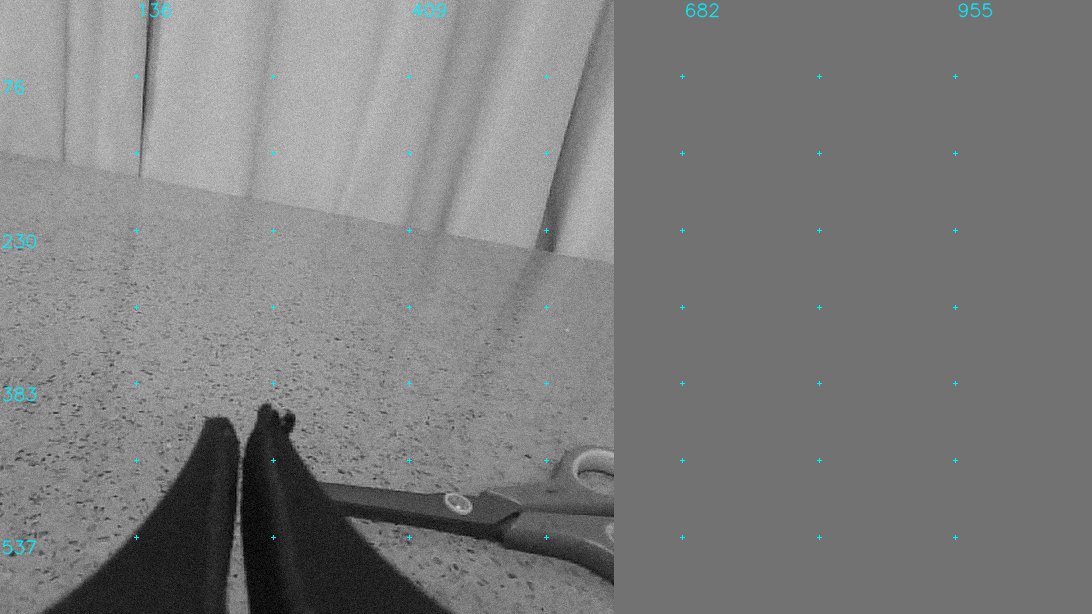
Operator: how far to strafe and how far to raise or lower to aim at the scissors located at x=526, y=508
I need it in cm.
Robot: right: 11 centimeters and down: 10 centimeters
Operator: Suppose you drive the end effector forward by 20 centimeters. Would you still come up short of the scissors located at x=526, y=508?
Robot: no
